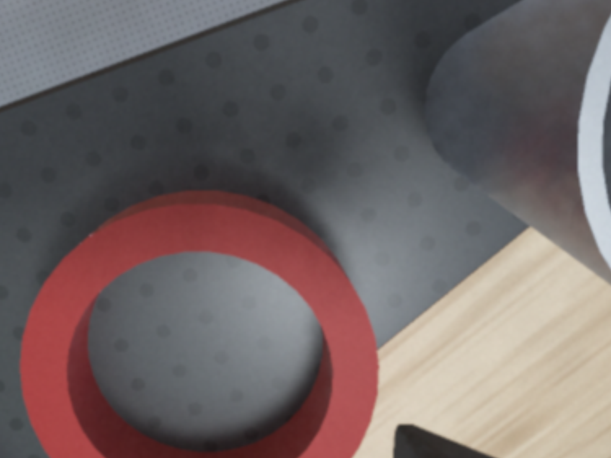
How much larger is the depth of the point at x=31, y=48 than that of the point at x=409, y=390?
=> 0.572 m
how far between the point at x=31, y=48 and the point at x=409, y=390
=> 0.750 m
Checking: how far is the point at x=2, y=378 from the point at x=64, y=321?
=> 0.048 m
Distance of the point at x=70, y=426 from the lens?
=> 0.171 m
Let me know the depth of the point at x=2, y=378.
=> 0.192 m
Give me the range from the camera to the point at x=373, y=396.
=> 0.178 m
The point at x=230, y=266 is how far from the camera?
=> 0.191 m
